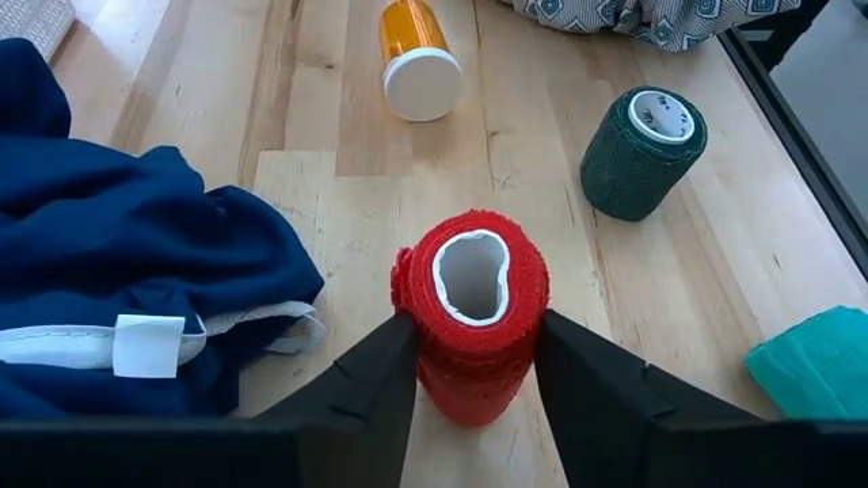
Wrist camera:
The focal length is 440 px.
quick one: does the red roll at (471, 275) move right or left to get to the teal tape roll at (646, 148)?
right
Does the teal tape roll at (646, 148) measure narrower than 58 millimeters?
yes
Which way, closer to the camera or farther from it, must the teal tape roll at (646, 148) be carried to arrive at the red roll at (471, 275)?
closer
